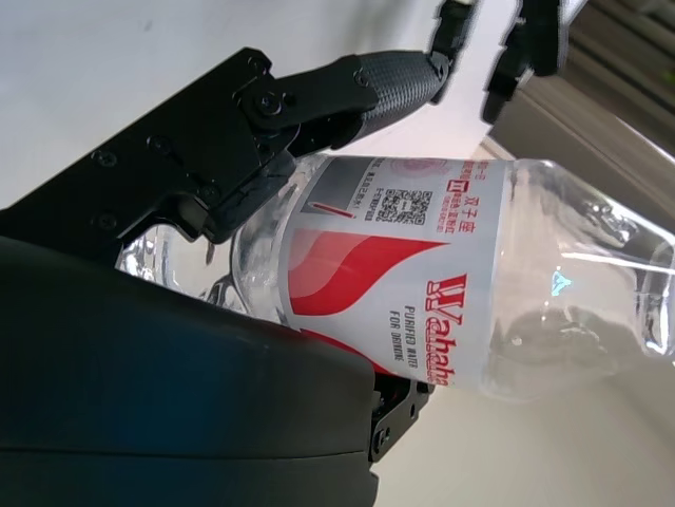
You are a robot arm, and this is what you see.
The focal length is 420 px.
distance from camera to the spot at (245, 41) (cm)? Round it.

25 centimeters

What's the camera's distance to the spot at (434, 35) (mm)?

364 millimeters

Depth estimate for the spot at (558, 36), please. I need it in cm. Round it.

26 centimeters

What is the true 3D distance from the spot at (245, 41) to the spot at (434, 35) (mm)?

189 millimeters

